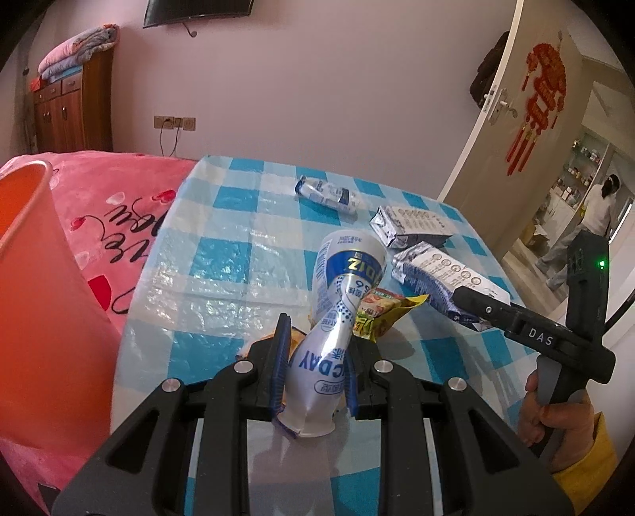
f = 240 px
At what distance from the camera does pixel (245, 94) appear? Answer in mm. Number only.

1122

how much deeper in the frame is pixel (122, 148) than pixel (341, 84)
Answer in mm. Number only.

225

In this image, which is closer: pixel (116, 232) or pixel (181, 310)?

pixel (181, 310)

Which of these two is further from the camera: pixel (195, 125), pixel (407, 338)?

pixel (195, 125)

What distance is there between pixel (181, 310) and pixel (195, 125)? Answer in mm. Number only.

1533

